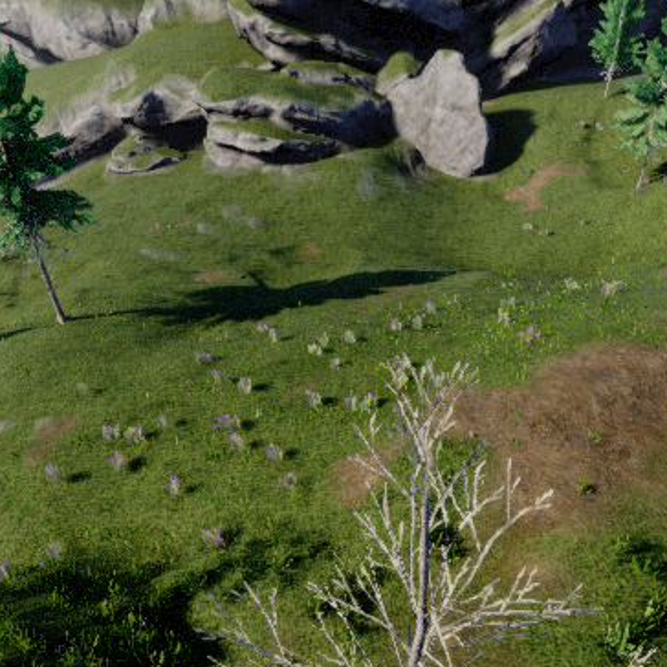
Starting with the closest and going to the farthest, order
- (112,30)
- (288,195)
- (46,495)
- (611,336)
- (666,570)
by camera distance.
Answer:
(666,570) < (46,495) < (611,336) < (288,195) < (112,30)

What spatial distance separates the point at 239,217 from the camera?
136ft

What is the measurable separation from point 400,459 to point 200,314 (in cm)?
1692

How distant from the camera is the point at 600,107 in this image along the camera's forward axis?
165 ft

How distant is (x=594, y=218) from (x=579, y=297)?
16462 mm

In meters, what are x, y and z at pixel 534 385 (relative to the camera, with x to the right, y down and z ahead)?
(5.83, 1.63, 17.87)

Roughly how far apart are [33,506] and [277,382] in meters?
9.23

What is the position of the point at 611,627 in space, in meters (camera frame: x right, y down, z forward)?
(5.19, 5.60, 11.18)

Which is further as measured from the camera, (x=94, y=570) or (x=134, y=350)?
(x=134, y=350)

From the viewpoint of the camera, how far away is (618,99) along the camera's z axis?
50236mm

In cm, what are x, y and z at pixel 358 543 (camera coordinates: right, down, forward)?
(57, 525, 1428)

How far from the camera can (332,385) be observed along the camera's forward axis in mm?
21009

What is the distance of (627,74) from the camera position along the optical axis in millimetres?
56823

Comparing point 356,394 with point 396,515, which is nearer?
point 396,515

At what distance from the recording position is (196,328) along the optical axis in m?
28.6

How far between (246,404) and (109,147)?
4259 cm

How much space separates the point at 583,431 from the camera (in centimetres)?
1617

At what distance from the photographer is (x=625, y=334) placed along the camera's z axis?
64.5 feet

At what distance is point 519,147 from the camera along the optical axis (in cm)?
4965

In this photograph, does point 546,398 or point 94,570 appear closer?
point 94,570

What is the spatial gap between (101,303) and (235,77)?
2545 cm

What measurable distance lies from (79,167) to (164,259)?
81.0 feet

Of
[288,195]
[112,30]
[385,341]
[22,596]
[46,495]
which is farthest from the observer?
[112,30]
